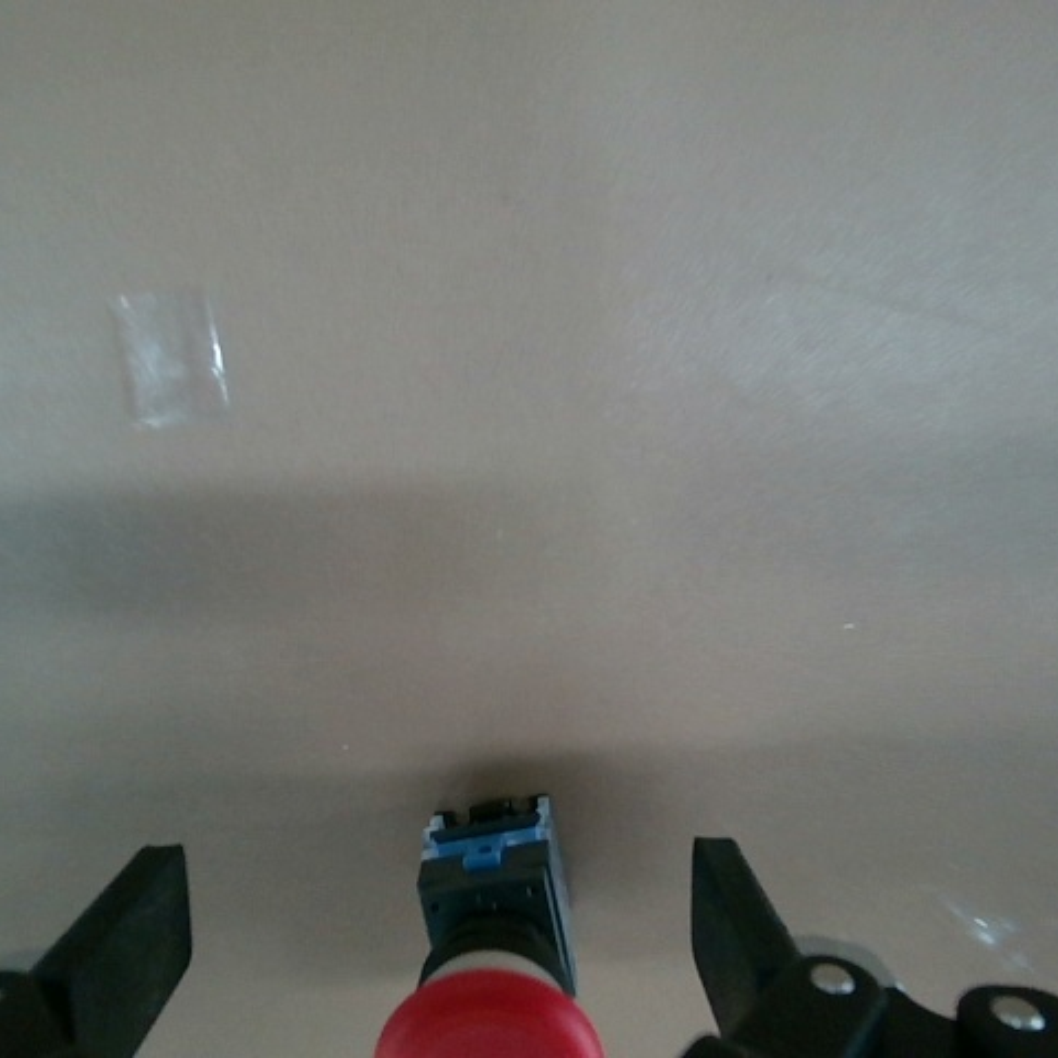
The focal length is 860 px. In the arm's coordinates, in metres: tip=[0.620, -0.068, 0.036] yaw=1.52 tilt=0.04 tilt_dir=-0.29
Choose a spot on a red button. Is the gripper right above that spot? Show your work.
Red button: at (479, 1012)
Spot straight below the gripper: (458, 769)
Gap right in the picture ≈ 0.008 m
Gap up in the picture ≈ -0.011 m
Picture right, in the arm's axes = (cos(yaw), sin(yaw)) = (cos(1.52), sin(1.52)) = (0.051, 0.999)
Picture up, in the arm's axes = (-sin(yaw), cos(yaw)) = (-0.999, 0.051)
Move = gap right · picture right + gap up · picture up = 0.008 · (0.051, 0.999) + (-0.011) · (-0.999, 0.051) = (0.011, 0.007) m
Goal = tip + move = (0.620, -0.068) + (0.011, 0.007) = (0.631, -0.061) m
Length of the move = √(0.011² + 0.007²) = 0.013 m
Lined up (within 0.02 m)? 0.013 < 0.02, so yes
